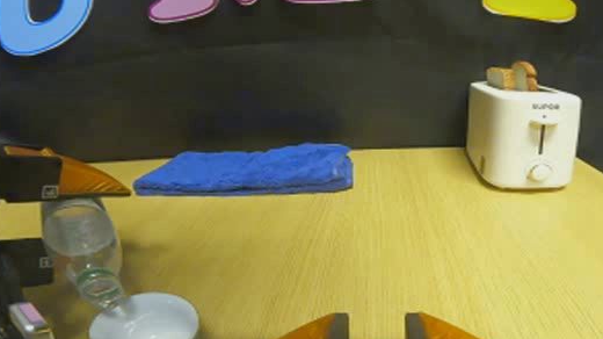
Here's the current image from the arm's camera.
Seen from the camera, of the white toaster @ (523, 134) and the wooden table @ (558, 267) the further one is the white toaster.
Along the camera's viewing axis, the folded blue towel @ (245, 171) is 621 millimetres out.
For the spot at (572, 236) versus the spot at (591, 121), closer to the camera is the spot at (572, 236).
The spot at (588, 63) appears at a camera distance of 537 millimetres.
The vector from the white toaster @ (523, 134) to the folded blue towel @ (245, 171) has a length of 443 millimetres.
